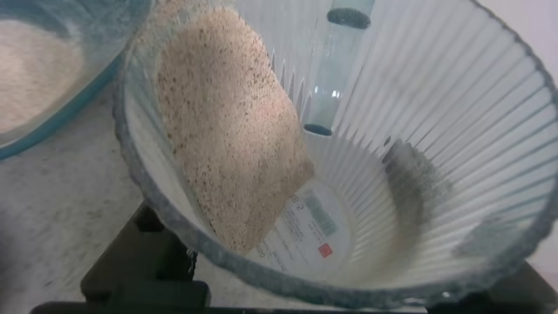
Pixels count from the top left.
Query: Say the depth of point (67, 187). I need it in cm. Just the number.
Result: 21.3
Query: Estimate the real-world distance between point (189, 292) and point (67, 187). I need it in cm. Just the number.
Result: 20.5
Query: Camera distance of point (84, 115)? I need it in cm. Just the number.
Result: 23.2
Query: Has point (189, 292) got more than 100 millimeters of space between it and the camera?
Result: No.
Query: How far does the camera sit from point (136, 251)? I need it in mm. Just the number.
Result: 73
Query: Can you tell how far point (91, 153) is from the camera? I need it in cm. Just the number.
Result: 22.9
